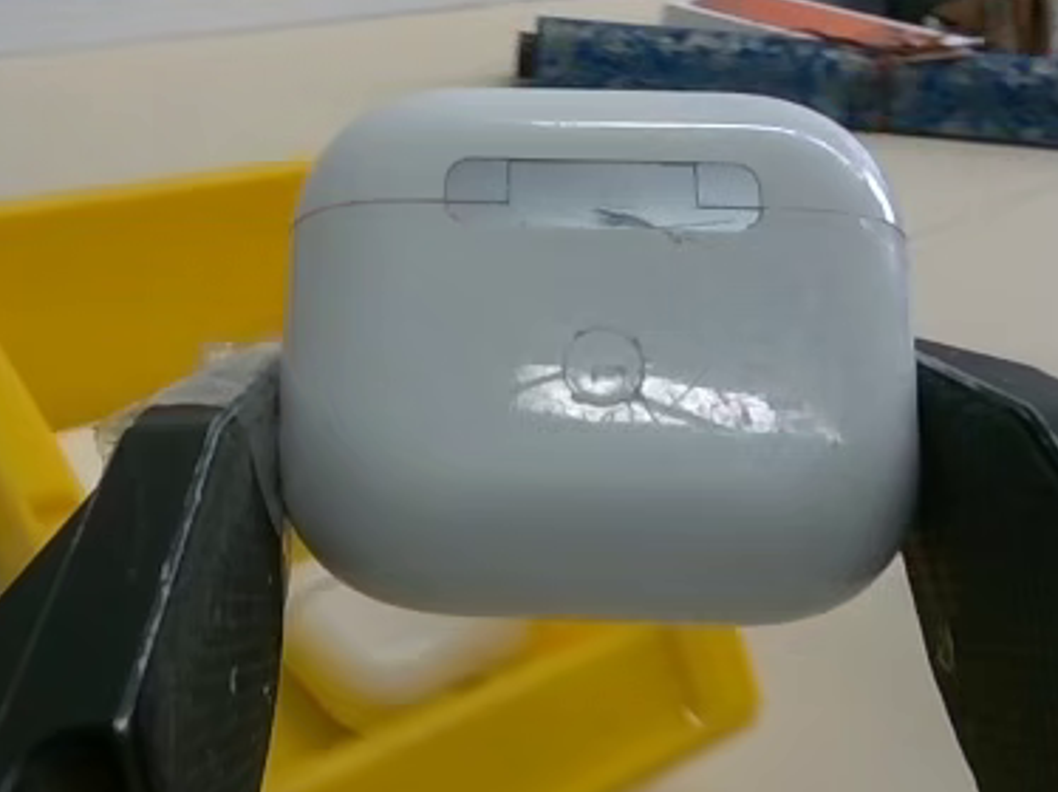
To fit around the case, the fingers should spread 5.2 cm.
